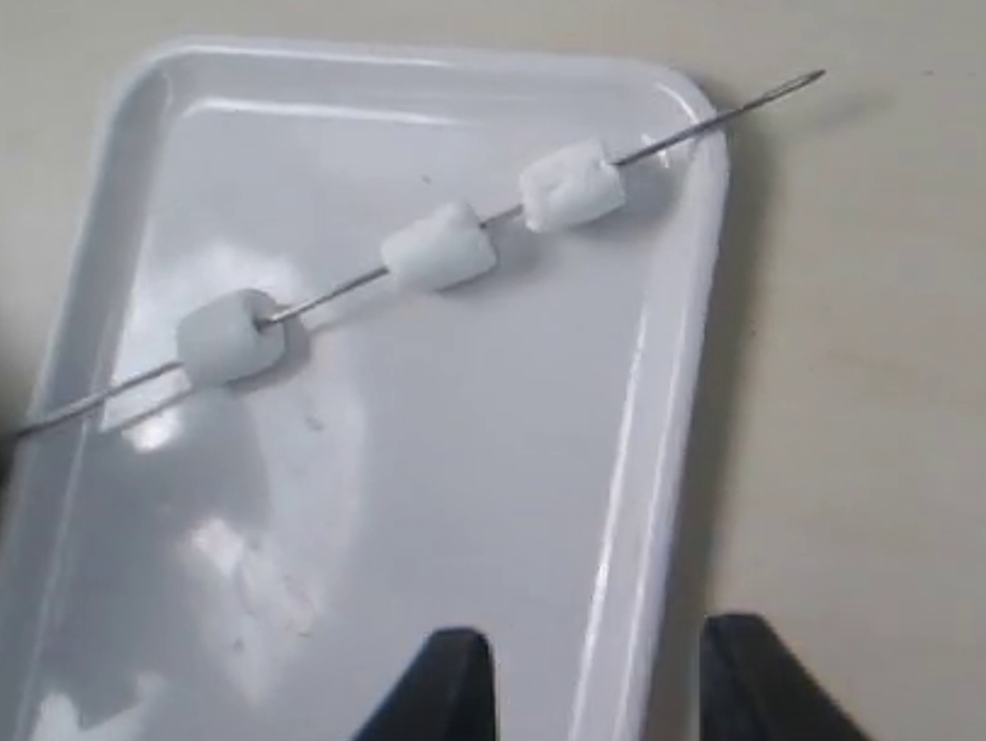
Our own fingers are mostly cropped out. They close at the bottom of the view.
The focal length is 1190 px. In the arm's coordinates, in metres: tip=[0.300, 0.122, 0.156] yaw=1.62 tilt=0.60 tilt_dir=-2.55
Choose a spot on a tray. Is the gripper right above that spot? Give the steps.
Tray: at (229, 562)
Spot straight below the gripper: (819, 640)
Gap right in the picture ~ -0.160 m
Gap up in the picture ~ 0.016 m
Picture right, in the arm's axes = (cos(yaw), sin(yaw)) = (cos(1.62), sin(1.62)) = (-0.049, 0.999)
Picture up, in the arm's axes = (-sin(yaw), cos(yaw)) = (-0.999, -0.049)
Move = gap right * picture right + gap up * picture up = -0.160 * (-0.049, 0.999) + 0.016 * (-0.999, -0.049) = (-0.008, -0.161) m
Target = tip + move = (0.300, 0.122) + (-0.008, -0.161) = (0.292, -0.039) m
Length of the move = sqrt((-0.008)**2 + (-0.161)**2) = 0.161 m
Lined up (within 0.02 m)? 0.161 >= 0.02, so no
